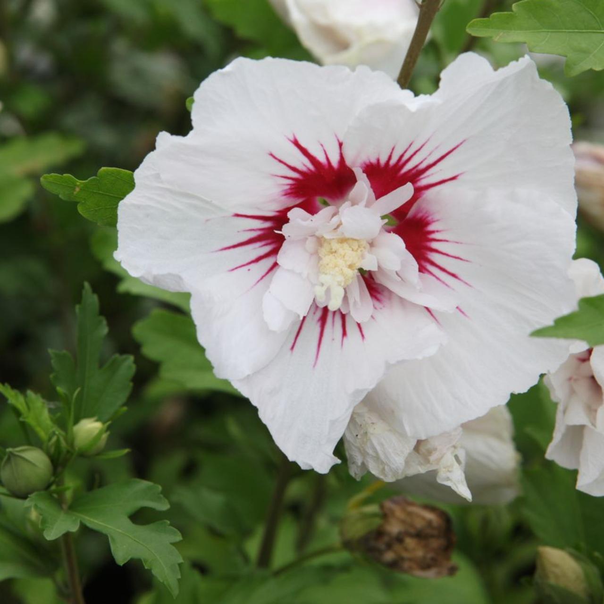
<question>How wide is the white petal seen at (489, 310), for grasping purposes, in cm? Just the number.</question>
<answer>5.5</answer>
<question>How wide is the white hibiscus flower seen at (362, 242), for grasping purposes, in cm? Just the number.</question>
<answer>9.5</answer>
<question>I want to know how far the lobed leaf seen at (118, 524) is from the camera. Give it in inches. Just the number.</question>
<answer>11.5</answer>
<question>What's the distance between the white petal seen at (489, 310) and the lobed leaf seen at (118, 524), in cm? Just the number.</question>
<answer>9.4</answer>
